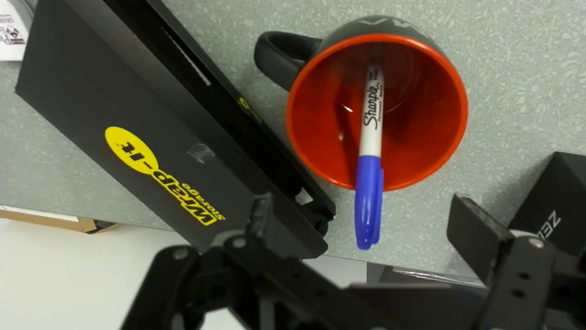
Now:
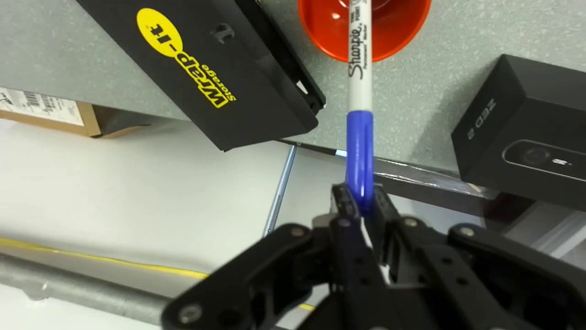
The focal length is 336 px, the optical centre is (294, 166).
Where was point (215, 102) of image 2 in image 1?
[202, 220]
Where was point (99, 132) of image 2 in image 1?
[94, 227]
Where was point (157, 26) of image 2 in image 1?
[128, 144]
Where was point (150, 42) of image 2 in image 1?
[123, 159]
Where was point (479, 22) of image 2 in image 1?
[521, 117]
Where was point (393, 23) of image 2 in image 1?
[414, 133]
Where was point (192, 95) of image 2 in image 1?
[175, 210]
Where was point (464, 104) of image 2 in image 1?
[510, 208]
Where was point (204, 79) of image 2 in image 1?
[186, 197]
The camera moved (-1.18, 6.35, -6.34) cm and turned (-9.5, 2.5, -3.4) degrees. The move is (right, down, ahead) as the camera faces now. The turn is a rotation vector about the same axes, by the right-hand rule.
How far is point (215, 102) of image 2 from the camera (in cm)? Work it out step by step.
Same point in image 1: (202, 220)
Lens distortion: small
Corrected for the turn = (202, 220) rotated by (9.5, -2.5, 3.4) degrees = (186, 158)
Disparity in y = 158 - 102 = 56 px
Pixels from centre = 158 - 166 = -8 px
Depth = (focal length · move down - pixels from centre · move ahead) / disparity = (336 · 6.35 - (-8) · (-6.34)) / 56 = (2133.6 - 50.72) / 56 = 2082.88 / 56 = 37.2 cm
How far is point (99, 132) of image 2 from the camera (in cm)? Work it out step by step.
Same point in image 1: (94, 227)
Lens distortion: small
Corrected for the turn = (94, 227) rotated by (9.5, -2.5, 3.4) degrees = (75, 159)
Disparity in y = 159 - 132 = 27 px
Pixels from centre = 159 - 166 = -7 px
Depth = (focal length · move down - pixels from centre · move ahead) / disparity = (336 · 6.35 - (-7) · (-6.34)) / 27 = (2133.6 - 44.38) / 27 = 2089.22 / 27 = 77.4 cm
